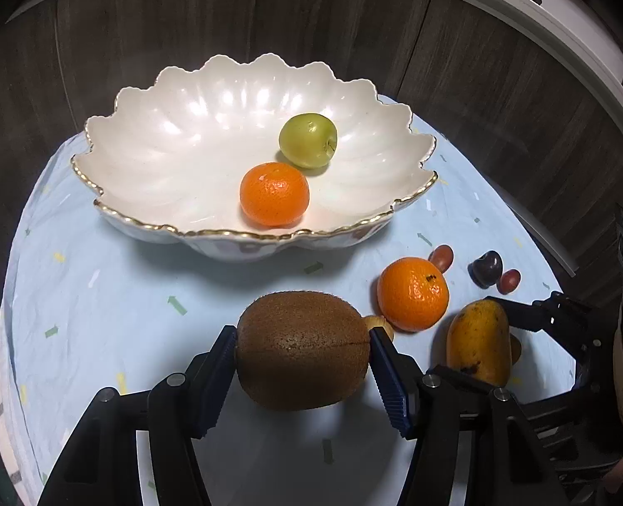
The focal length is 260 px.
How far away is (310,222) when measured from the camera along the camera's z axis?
174 millimetres

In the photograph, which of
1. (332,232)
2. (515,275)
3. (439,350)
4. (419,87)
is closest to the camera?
(332,232)

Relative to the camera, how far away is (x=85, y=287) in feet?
0.397

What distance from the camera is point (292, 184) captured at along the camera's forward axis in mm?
152

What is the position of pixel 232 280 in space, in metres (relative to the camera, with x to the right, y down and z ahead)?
(-0.048, 0.016, 0.151)

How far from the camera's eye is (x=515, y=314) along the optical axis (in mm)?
137

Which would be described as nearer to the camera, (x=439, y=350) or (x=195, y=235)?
(x=195, y=235)

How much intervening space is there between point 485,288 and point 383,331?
0.459 feet

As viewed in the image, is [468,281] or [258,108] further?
[258,108]

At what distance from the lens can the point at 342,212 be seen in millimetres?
182

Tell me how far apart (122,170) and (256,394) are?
18.0 centimetres

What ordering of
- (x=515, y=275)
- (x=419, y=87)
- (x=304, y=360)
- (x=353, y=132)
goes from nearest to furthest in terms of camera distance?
(x=304, y=360), (x=515, y=275), (x=353, y=132), (x=419, y=87)

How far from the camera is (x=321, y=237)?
109 millimetres

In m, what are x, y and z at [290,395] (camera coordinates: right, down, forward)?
(-0.008, 0.053, 0.084)

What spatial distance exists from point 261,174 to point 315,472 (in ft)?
0.557

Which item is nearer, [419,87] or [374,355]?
[374,355]

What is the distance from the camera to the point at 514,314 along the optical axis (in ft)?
0.448

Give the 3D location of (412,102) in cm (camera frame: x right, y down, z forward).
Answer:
(19.6, -29.2, 40.3)

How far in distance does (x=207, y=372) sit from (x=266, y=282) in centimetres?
8.2

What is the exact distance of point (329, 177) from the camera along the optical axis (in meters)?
0.214

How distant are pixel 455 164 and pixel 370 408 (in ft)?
1.023

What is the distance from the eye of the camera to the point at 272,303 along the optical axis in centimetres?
10.0

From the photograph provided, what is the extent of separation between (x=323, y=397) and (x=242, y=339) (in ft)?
0.129
